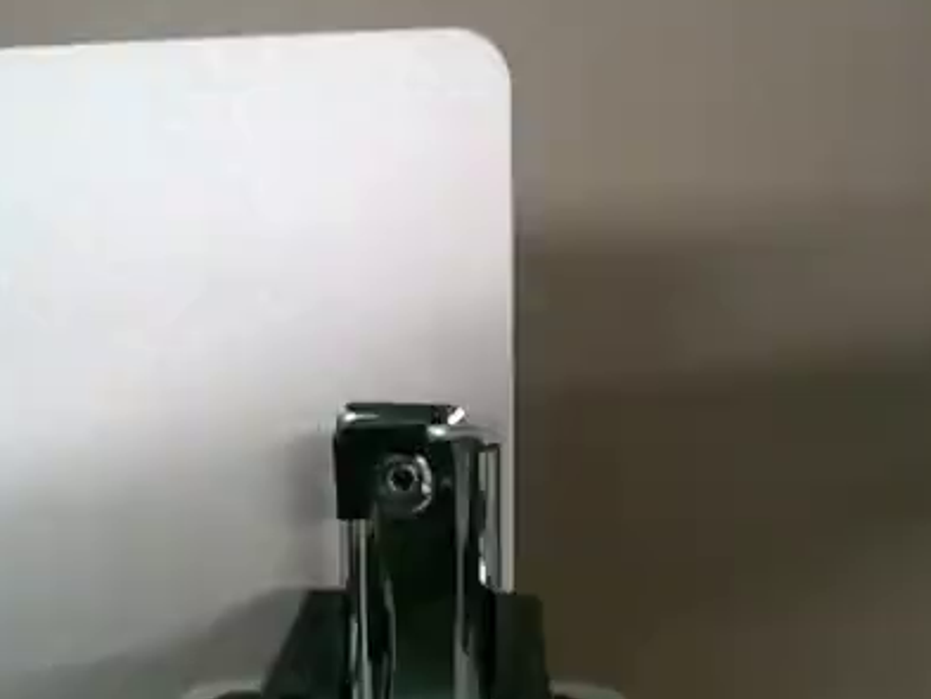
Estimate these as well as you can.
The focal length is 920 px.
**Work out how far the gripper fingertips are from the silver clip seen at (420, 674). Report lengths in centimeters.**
approx 1.3 centimetres

